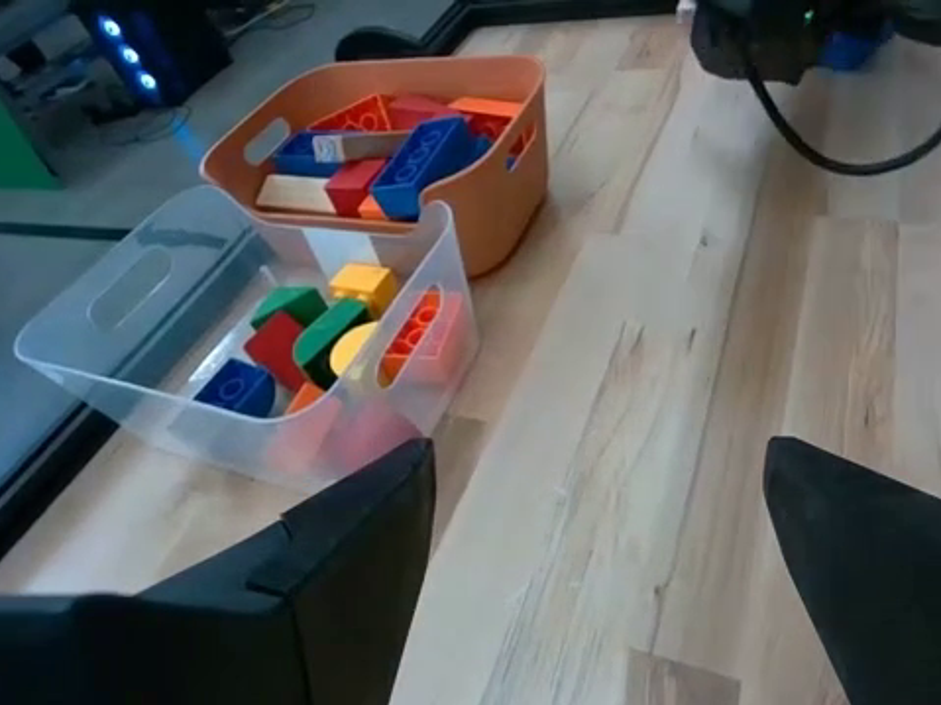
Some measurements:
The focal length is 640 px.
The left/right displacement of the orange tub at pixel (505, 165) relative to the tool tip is 31 millimetres to the left.
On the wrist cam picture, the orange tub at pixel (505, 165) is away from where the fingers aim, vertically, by 35 millimetres up.
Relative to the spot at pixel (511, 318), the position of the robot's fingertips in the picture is lower.
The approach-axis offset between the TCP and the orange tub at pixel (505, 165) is 276 millimetres.
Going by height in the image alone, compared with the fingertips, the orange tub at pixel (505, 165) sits higher.
